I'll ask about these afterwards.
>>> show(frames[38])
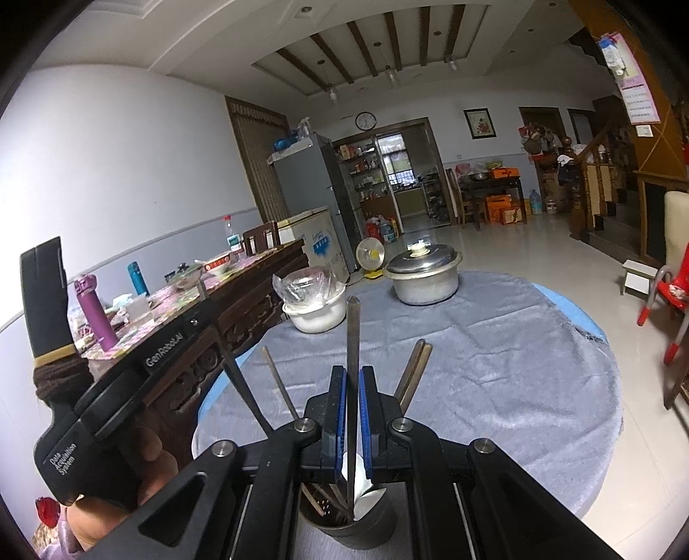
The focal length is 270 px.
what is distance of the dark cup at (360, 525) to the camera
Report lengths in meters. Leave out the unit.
0.16
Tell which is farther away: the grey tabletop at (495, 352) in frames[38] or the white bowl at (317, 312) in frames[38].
white bowl
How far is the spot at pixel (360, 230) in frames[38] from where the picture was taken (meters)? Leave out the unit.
3.81
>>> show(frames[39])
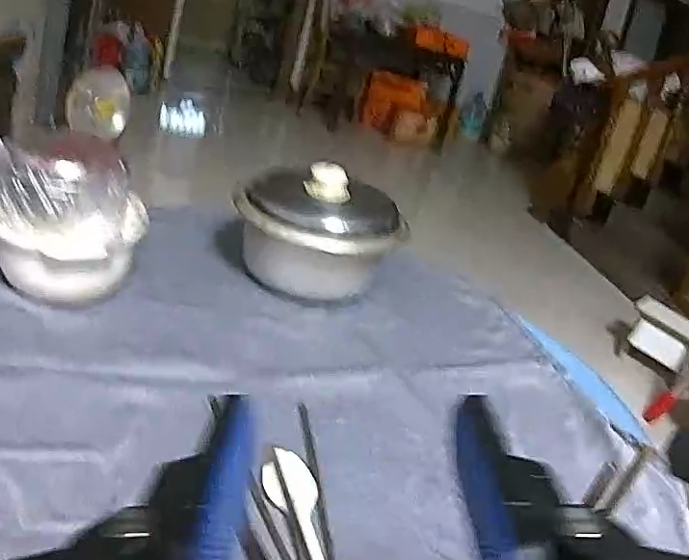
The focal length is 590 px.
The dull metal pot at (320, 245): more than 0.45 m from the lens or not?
yep
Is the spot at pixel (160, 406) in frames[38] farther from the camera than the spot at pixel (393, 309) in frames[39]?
nope
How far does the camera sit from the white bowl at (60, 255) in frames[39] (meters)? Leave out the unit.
0.53
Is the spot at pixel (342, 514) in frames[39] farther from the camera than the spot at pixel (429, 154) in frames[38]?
nope
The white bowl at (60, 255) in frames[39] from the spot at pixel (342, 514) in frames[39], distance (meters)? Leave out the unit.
0.36
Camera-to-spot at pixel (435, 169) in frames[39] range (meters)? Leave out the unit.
3.93
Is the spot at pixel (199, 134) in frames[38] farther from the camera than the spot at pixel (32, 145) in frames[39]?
yep
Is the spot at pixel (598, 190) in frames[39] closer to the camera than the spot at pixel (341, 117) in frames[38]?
yep
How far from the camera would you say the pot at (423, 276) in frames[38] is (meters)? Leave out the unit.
0.62
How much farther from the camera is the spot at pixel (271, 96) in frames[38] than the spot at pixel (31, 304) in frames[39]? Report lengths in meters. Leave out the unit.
2.16
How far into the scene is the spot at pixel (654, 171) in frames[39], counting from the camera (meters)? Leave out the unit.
3.35
